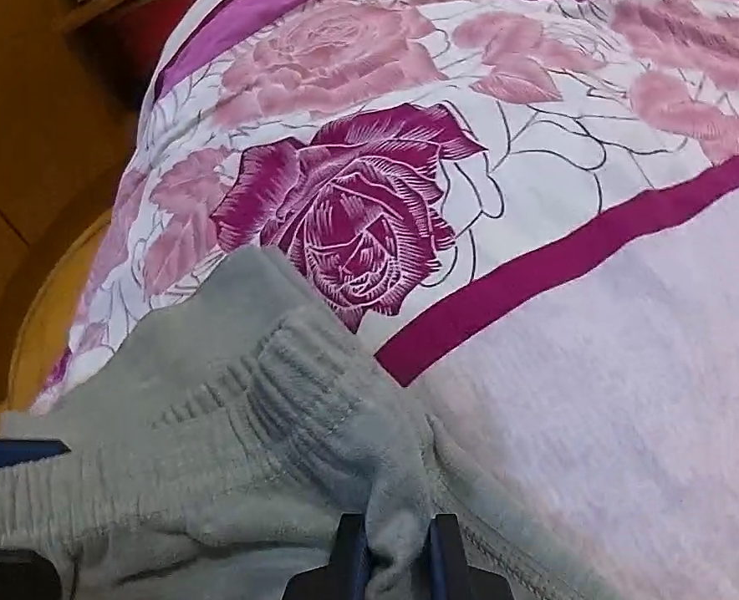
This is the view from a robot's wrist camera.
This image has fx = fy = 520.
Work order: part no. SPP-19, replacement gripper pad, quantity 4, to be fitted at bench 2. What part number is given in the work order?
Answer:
The part number is SPP-19.
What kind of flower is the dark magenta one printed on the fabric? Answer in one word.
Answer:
Rose
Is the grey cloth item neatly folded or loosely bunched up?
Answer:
It is loosely bunched up.
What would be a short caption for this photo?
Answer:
Gripper holding grey clothing over a floral bedspread
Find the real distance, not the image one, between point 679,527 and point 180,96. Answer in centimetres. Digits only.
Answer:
33.9
